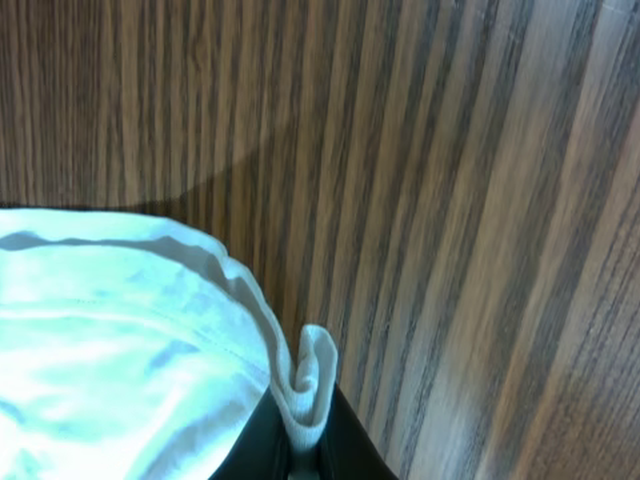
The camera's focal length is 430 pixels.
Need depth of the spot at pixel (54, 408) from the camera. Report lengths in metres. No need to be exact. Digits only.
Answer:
0.16
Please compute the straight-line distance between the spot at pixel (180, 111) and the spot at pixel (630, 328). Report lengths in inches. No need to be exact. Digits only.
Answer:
6
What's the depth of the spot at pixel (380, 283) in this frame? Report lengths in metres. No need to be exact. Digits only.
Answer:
0.14
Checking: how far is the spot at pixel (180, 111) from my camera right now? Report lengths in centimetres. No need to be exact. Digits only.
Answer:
12
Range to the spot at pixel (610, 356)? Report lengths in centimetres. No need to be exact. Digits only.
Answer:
14
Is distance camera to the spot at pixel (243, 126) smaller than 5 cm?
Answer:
no
